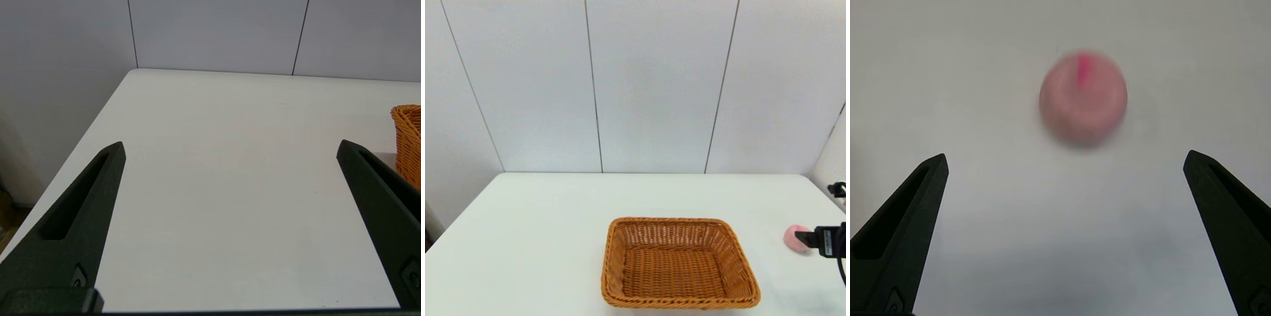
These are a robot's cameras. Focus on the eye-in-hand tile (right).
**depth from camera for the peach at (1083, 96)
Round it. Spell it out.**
Eight inches

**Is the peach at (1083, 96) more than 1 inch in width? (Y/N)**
Y

